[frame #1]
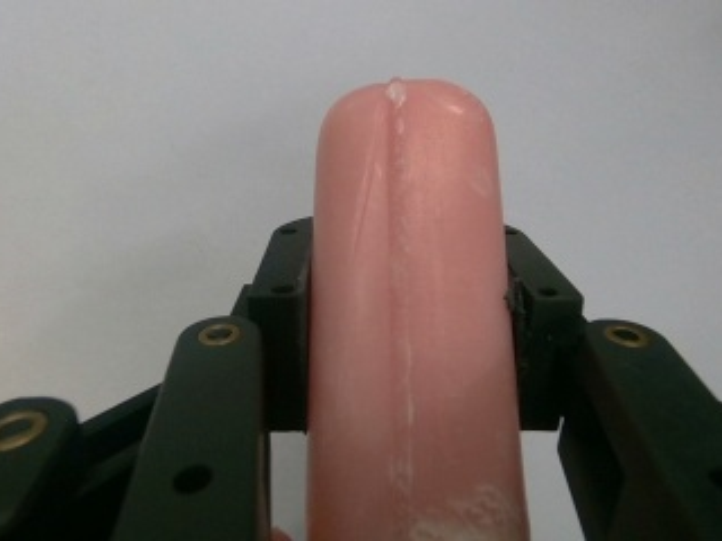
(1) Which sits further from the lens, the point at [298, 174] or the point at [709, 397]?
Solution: the point at [298, 174]
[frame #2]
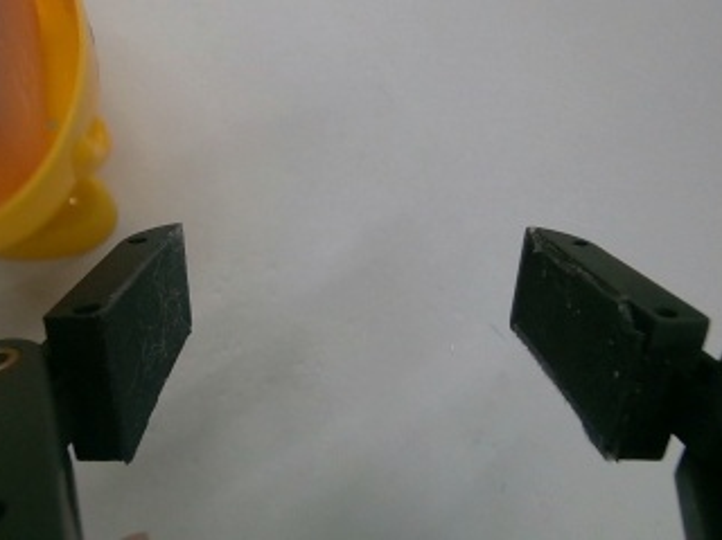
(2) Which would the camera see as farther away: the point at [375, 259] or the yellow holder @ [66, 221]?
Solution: the point at [375, 259]
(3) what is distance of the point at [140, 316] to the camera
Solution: 8.2 cm
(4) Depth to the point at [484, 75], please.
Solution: 22.4 cm
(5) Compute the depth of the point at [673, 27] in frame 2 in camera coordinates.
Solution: 27.2 cm
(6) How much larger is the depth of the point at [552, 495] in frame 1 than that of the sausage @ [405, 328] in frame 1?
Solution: 9.2 cm
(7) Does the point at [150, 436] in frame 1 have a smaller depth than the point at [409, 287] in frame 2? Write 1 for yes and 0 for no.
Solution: 1
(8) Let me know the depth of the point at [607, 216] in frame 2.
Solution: 20.3 cm
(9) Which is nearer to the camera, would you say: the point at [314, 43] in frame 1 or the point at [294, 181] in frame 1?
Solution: the point at [294, 181] in frame 1
